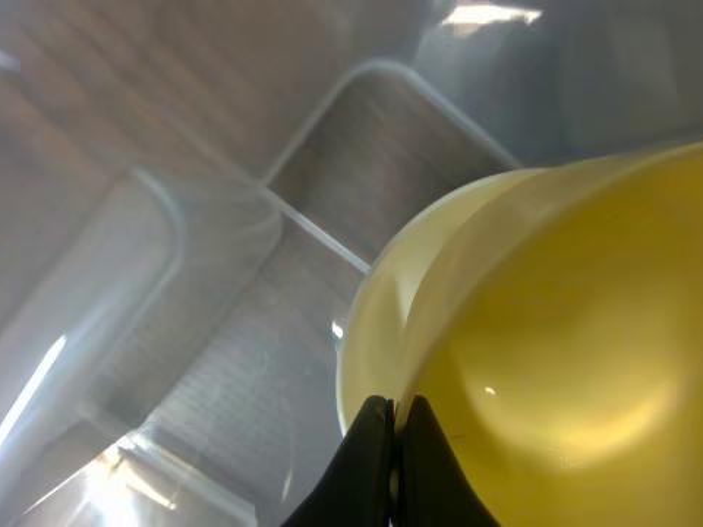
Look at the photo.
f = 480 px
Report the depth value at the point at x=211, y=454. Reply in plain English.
Measured from the camera, the point at x=211, y=454 is 0.188 meters away.
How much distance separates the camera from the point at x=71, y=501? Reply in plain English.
The distance from the camera to the point at x=71, y=501 comes out to 0.187 meters.
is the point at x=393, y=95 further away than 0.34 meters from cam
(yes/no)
No
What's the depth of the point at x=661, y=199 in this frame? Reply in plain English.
The distance from the camera to the point at x=661, y=199 is 0.130 meters.
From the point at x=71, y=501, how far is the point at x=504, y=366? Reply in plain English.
A straight line from the point at x=71, y=501 to the point at x=504, y=366 would be 0.169 meters long.
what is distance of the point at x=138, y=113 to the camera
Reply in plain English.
Judging by eye, the point at x=138, y=113 is 0.176 meters from the camera.
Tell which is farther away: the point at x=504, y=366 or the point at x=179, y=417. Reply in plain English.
Depth comparison of the point at x=504, y=366 and the point at x=179, y=417: the farther is the point at x=179, y=417.
